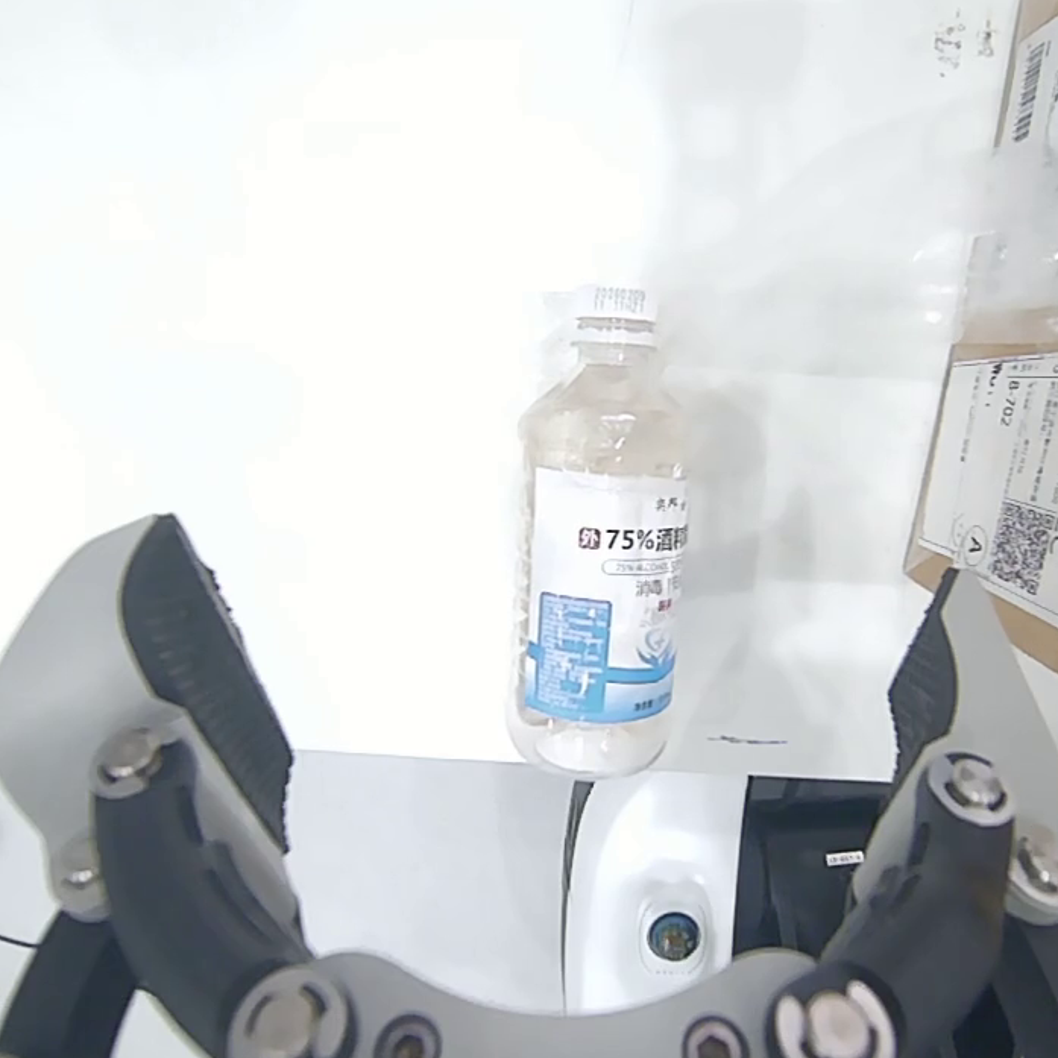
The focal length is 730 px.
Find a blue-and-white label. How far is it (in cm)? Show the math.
Position in the image: (604, 569)
Opposite edges: (597, 721), (613, 477)
Size in the image = √((613 - 597)² + (721 - 477)²) = 245 px
True size ≈ 8.8 cm
Distance from the camera = focal length × true size / size in the image = 730 × 8.8 / 245 = 26.2 cm
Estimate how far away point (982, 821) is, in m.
0.080
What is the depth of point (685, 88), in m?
0.270
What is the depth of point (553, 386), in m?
0.296
